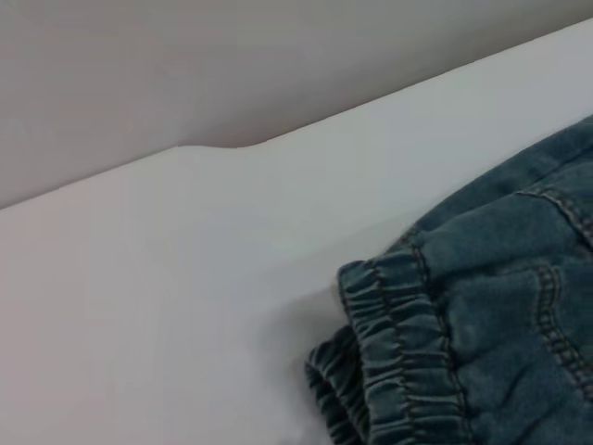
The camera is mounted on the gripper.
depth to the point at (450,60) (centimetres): 42
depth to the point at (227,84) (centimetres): 36
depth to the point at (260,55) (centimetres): 35
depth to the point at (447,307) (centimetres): 25
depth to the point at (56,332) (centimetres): 30
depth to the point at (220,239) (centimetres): 32
